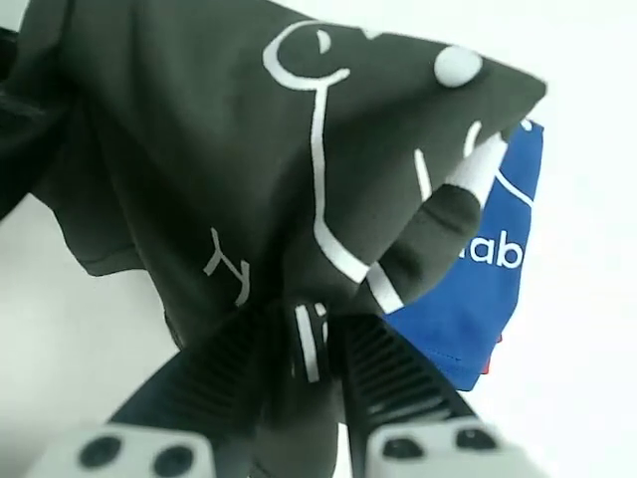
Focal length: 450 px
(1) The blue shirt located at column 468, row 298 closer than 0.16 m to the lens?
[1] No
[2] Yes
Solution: 1
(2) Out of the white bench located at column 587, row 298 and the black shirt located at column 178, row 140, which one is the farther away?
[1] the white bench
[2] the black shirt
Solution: 1
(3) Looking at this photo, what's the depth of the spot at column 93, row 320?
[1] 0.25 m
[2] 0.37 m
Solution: 1
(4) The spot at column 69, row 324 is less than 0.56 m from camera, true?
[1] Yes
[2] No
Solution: 1
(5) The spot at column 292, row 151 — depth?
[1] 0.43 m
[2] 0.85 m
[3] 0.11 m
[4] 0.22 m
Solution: 3
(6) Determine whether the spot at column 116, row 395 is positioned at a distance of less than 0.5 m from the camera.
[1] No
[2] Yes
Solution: 2
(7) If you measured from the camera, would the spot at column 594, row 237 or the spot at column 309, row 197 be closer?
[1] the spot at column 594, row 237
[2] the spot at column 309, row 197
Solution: 2
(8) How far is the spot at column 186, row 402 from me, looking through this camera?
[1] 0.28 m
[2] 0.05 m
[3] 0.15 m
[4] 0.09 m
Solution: 4
